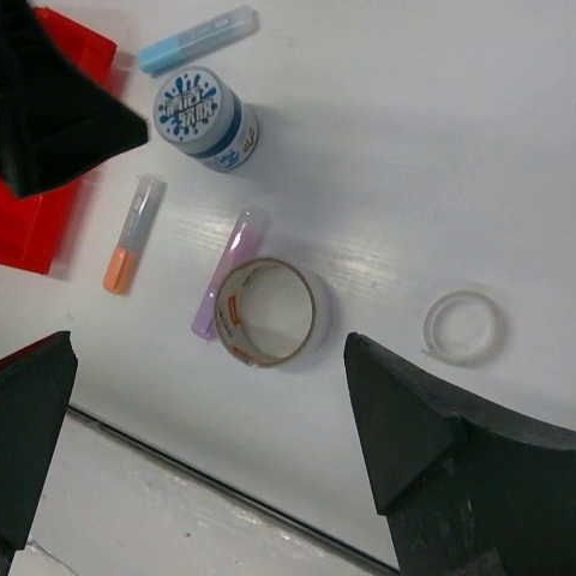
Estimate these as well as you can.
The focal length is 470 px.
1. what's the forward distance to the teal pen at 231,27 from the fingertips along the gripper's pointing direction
36.5 centimeters
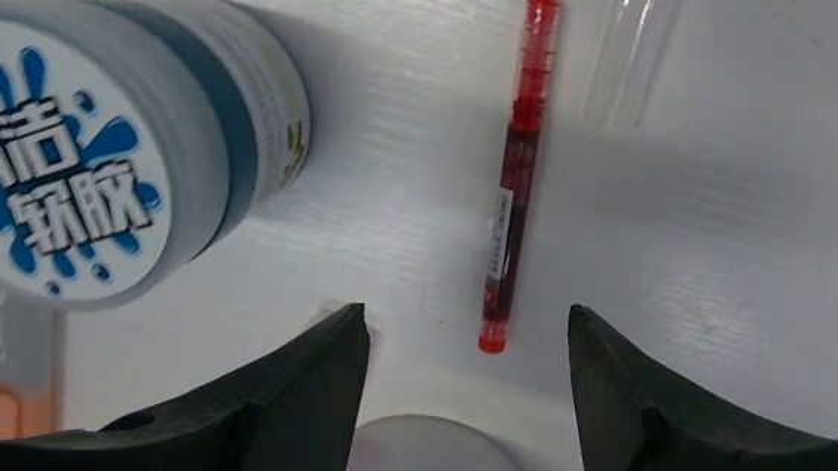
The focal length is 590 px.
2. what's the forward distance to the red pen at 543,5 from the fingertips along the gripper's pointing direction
6.7 centimeters
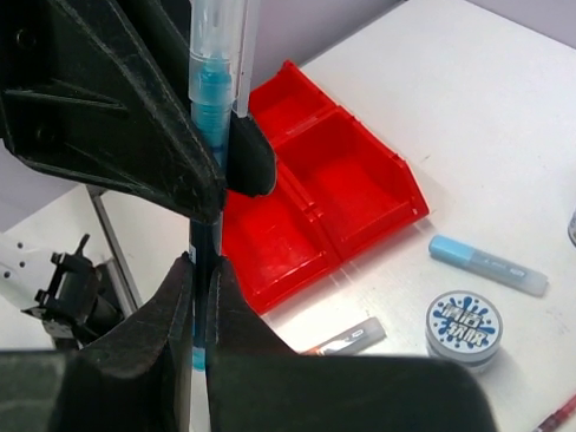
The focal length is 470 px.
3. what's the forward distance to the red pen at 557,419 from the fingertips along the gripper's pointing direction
4.3 centimeters
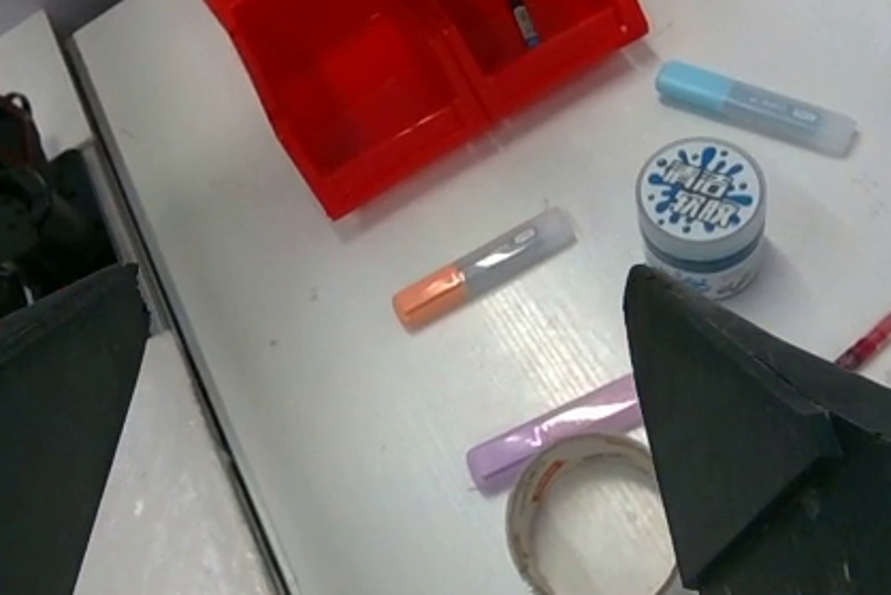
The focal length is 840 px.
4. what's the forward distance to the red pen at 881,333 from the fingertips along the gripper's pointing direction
13.2 centimeters
